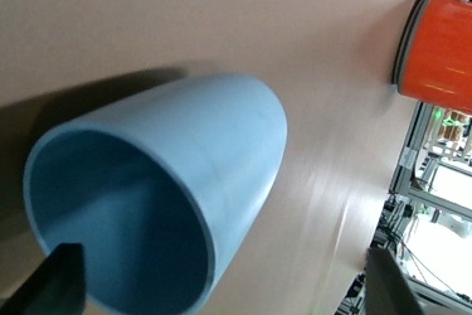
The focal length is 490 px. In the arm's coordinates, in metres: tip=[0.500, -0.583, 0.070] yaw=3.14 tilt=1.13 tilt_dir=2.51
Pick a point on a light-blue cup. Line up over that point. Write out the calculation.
Light-blue cup: at (145, 198)
Where the gripper would land: (85, 202)
Offset right in the image ≈ 0.021 m
Offset up in the image ≈ -0.014 m
Image right, in the arm's axes = (cos(yaw), sin(yaw)) = (cos(3.14), sin(3.14)) = (-1.000, 0.002)
Image up, in the arm's axes = (-sin(yaw), cos(yaw)) = (-0.002, -1.000)
Move = offset right × image right + offset up × image up = 0.021 × (-1.000, 0.002) + (-0.014) × (-0.002, -1.000) = (-0.021, 0.014) m
Target = tip + move = (0.500, -0.583) + (-0.021, 0.014) = (0.479, -0.569) m
Length of the move = √((-0.021)² + 0.014²) = 0.025 m
Already lined up (within 0.02 m)? 0.025 ≥ 0.02, so no
